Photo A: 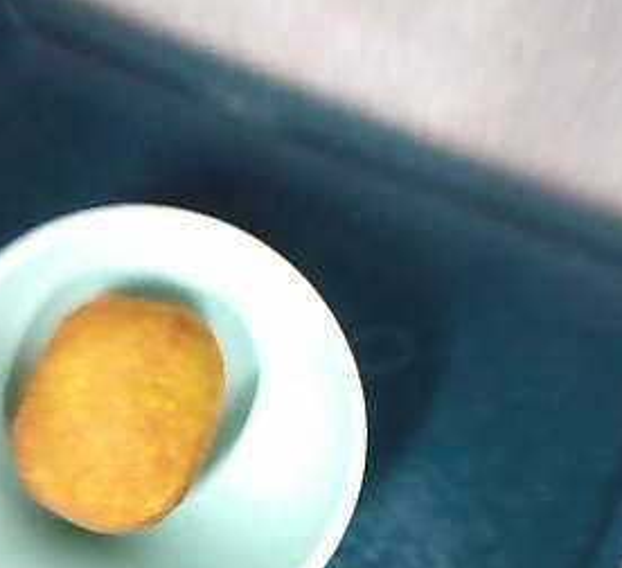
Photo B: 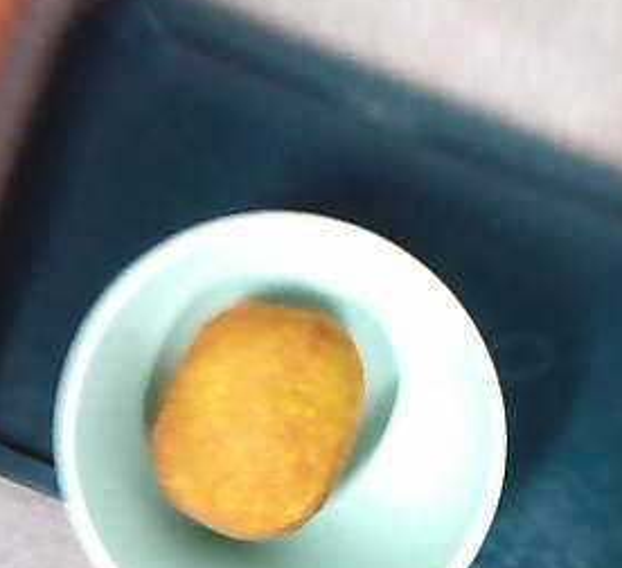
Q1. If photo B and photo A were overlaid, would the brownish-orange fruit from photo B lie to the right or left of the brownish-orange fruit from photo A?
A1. Right

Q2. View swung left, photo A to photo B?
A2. Yes

